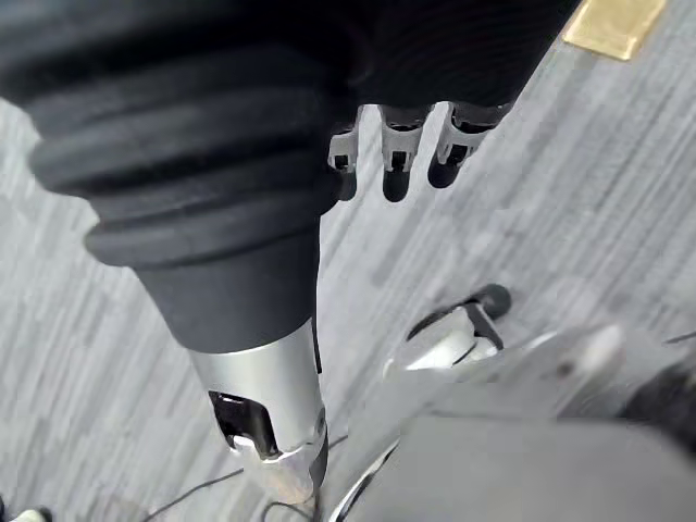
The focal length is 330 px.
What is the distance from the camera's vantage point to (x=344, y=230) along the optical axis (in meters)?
0.666

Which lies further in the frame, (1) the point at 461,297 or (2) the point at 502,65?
(1) the point at 461,297

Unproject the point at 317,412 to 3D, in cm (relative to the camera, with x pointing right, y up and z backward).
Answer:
(-0.5, -3.1, -7.2)

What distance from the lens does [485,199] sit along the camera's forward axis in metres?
0.568

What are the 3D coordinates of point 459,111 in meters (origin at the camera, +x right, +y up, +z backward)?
(0.042, 0.056, -0.115)

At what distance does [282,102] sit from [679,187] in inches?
26.23

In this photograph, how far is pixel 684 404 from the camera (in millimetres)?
129

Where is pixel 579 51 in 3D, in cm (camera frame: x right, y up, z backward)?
(38.5, 35.5, -52.5)

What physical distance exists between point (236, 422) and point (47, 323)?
1413 mm

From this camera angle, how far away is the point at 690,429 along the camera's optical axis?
0.117m

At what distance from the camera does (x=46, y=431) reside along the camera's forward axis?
3.513 feet

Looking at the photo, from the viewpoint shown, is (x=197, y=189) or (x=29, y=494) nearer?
(x=197, y=189)

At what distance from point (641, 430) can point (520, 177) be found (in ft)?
1.679

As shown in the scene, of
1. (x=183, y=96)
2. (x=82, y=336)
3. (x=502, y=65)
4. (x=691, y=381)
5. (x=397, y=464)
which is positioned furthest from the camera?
(x=82, y=336)

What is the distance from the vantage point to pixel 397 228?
0.623 metres

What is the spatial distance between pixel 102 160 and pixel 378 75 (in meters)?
0.051

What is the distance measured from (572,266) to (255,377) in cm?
59.6

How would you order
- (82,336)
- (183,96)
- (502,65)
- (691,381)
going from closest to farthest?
(183,96) → (502,65) → (691,381) → (82,336)

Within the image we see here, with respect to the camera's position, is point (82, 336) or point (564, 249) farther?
point (82, 336)

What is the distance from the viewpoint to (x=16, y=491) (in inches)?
44.57

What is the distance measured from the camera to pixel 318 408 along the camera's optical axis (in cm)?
7.2

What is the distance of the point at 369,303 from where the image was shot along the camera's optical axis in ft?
2.097

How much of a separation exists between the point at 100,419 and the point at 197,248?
1.214m
